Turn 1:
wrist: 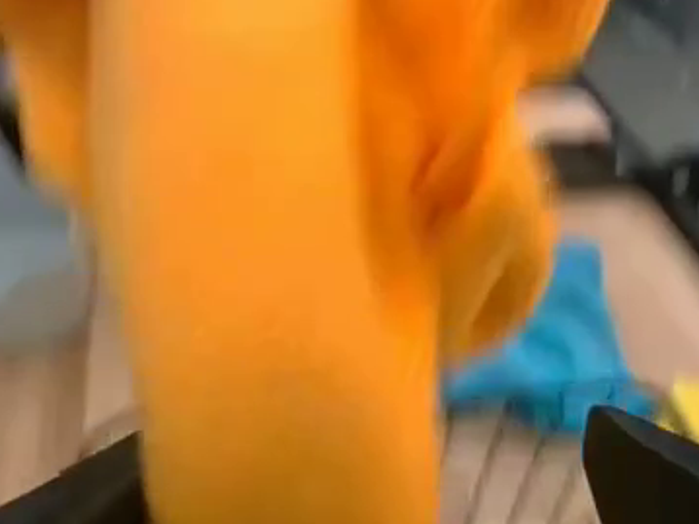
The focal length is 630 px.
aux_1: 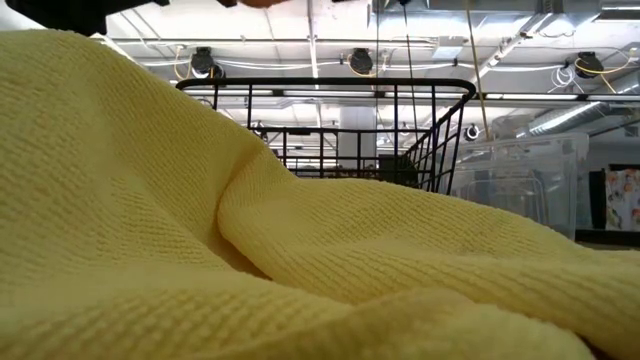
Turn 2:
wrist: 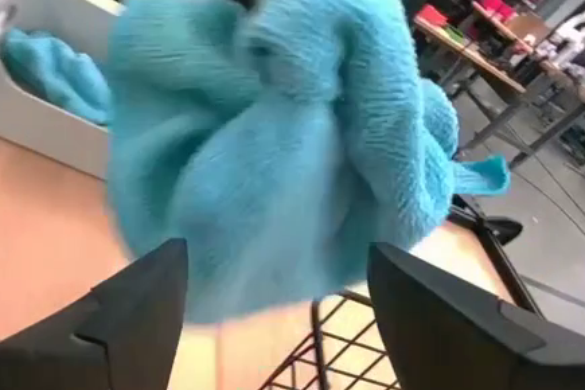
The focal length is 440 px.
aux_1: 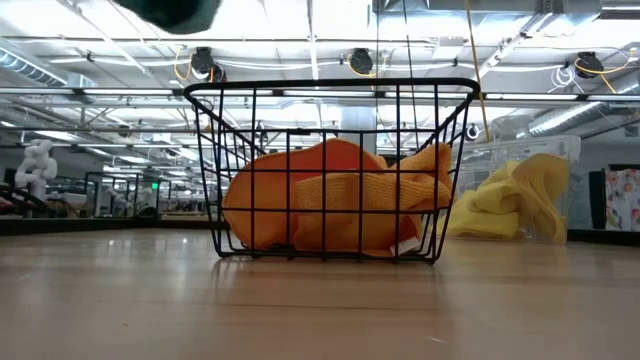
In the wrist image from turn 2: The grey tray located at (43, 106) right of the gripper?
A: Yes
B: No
B
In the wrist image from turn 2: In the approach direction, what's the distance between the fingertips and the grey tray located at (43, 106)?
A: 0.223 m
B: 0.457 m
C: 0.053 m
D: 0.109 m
A
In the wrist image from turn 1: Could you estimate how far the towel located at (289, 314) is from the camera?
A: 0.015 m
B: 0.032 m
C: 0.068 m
C
